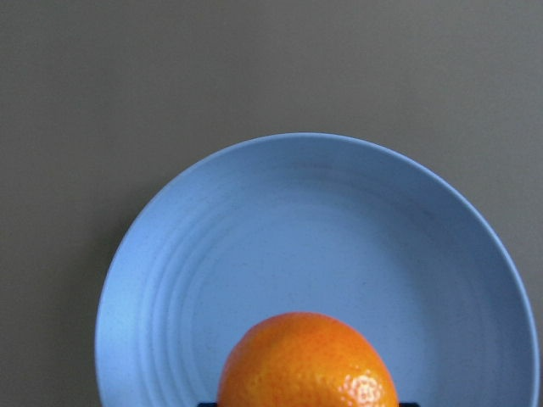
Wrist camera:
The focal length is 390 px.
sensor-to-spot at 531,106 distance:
8.8 in.
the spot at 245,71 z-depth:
9.8 in.
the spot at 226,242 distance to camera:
9.4 in.
